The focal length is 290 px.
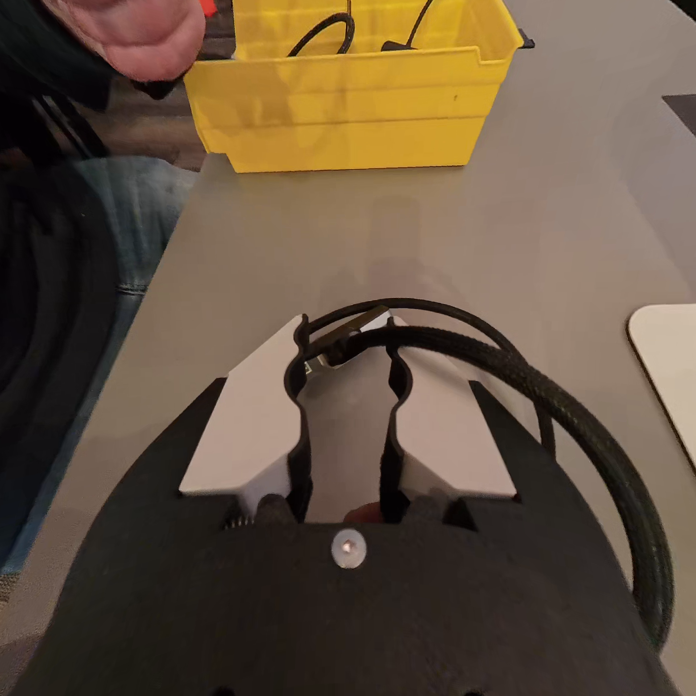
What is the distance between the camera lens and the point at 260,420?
0.256ft

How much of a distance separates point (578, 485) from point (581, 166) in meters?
0.336

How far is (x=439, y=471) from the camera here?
66mm

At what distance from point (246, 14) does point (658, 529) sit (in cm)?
57.0

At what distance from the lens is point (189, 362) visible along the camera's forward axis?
23.3 centimetres

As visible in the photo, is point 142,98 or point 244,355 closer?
point 244,355

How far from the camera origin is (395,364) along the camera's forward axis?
0.106m

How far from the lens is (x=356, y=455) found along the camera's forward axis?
197mm

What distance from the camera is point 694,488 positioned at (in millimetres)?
180

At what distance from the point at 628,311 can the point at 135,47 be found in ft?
1.257

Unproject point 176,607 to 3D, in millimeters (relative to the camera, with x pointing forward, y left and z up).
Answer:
(43, 25, -38)

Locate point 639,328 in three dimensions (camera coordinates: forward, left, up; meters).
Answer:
(0.226, -0.226, 0.015)

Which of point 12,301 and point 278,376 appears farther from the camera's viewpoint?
point 12,301

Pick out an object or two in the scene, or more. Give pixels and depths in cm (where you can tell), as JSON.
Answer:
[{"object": "black HDMI plug", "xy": [339, 339]}, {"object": "yellow bin", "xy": [339, 113], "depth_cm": 27.8}]

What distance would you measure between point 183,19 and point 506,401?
316 mm

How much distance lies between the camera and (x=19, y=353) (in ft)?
0.778

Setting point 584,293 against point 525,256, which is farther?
point 525,256

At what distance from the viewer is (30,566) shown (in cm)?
17.5
